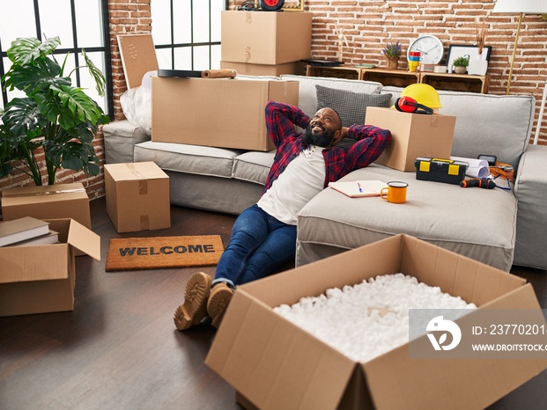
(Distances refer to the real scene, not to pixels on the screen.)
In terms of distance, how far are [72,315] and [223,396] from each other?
0.86 metres

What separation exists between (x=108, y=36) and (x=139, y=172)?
1.18 meters

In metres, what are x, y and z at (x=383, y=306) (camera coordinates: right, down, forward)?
(0.34, 0.31, 1.71)

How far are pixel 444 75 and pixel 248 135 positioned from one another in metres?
2.45

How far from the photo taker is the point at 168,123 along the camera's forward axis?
3.74m

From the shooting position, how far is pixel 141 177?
3.25m

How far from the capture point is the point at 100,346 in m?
2.13

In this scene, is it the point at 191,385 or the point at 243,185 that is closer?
the point at 191,385

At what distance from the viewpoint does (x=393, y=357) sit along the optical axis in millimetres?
1279

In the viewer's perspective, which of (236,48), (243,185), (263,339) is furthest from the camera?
(236,48)

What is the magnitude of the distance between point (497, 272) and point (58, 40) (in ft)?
8.23

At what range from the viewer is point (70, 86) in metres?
2.91

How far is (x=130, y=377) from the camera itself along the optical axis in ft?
6.36

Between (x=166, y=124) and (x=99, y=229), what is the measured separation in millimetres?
870

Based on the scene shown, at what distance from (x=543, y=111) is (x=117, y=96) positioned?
3.82m

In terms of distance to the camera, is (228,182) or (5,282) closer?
(5,282)

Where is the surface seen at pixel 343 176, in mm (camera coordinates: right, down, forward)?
(383, -156, 3013)

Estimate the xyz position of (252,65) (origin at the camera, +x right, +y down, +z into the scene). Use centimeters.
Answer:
(-20, -135, 535)

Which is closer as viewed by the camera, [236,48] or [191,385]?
[191,385]

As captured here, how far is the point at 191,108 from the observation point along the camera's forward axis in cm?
365

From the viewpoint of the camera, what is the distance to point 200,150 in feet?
11.9

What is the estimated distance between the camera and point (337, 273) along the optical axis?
180 centimetres

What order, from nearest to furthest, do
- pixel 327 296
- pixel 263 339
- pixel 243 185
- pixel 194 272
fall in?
pixel 263 339 < pixel 327 296 < pixel 194 272 < pixel 243 185
